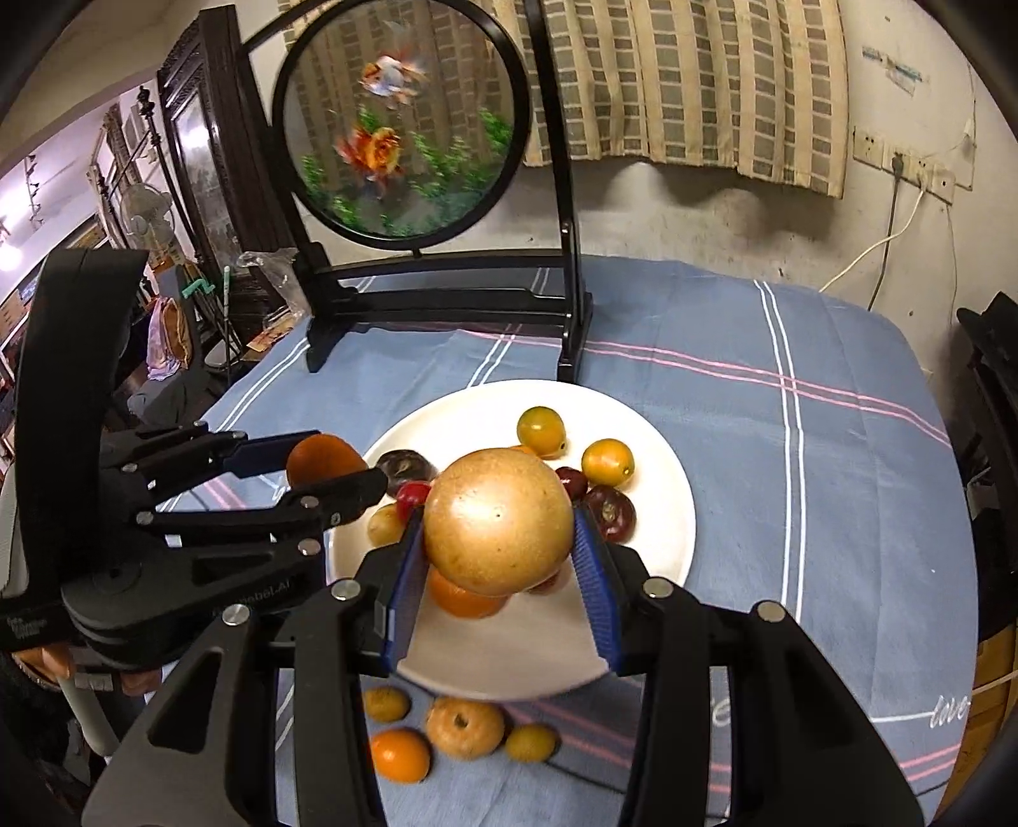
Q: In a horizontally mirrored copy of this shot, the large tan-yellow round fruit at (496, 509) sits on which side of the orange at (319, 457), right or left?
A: left
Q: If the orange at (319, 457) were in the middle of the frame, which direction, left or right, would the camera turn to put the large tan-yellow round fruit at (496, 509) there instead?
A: right
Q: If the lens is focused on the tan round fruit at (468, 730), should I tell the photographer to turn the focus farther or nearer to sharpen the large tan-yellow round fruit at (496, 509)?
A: nearer
